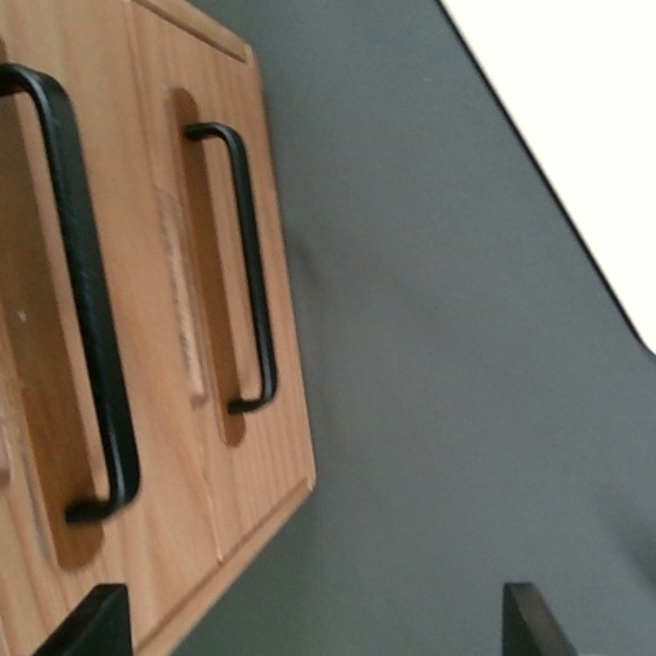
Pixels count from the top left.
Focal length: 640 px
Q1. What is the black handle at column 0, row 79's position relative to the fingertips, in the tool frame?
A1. left: 112 millimetres, up: 148 millimetres, forward: 82 millimetres

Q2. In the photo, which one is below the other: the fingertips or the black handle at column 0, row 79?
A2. the fingertips

